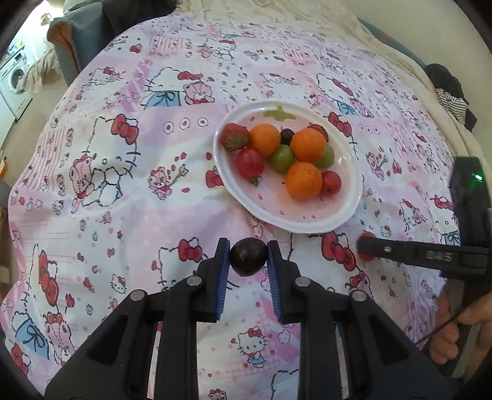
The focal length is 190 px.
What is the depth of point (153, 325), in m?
0.060
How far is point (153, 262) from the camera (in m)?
0.146
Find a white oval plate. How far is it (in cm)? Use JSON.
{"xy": [354, 173], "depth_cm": 23.3}
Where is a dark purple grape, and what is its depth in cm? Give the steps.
Pixel: (248, 257)
Edge pixels: (234, 270), (263, 241)
Size in the image = sqrt((263 - 234)^2 + (270 - 241)^2) = 41 px
Actual size: about 2.5 cm
Distance = focal length * actual size / size in the image = 190 * 2.5 / 41 = 11.6 cm
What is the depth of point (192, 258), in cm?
15.9
